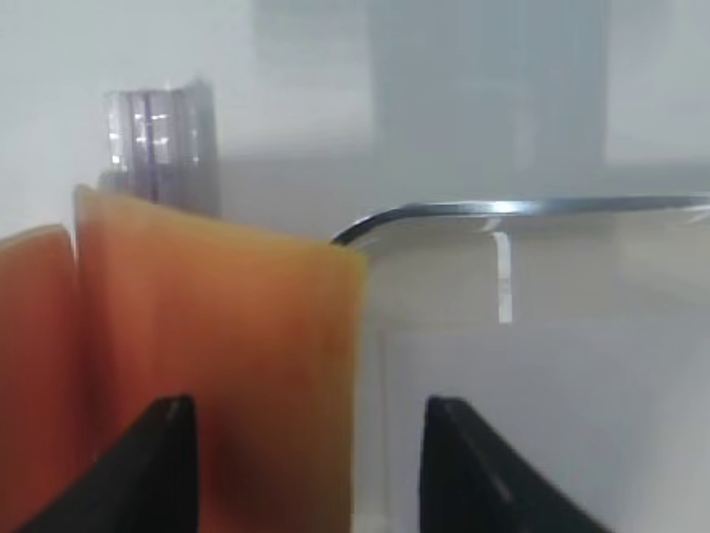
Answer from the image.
[request] Which is the more distant of the point at 554,461 and the point at 546,4?
[reply] The point at 554,461
[request] From this vantage point, how far off is the point at 163,519? In mm, please.
[reply] 96 mm
[request] How far is the point at 427,450 from where the picture was taken? In mm, please.
[reply] 114 mm
[request] Give me the range from the camera to the point at 202,23. In mm, please.
[reply] 164 mm
[request] Report the point-to-point distance between the point at 202,23 and the point at 546,4. In mm, please.
[reply] 72 mm
[request] distance the point at 163,519 and the point at 55,39
In mm, please.
[reply] 111 mm
[request] For this image, determine the depth of the point at 55,39. In mm, please.
[reply] 163 mm
[request] What's the length of the vector from the point at 263,190 to the point at 554,461? In mm, please.
[reply] 94 mm
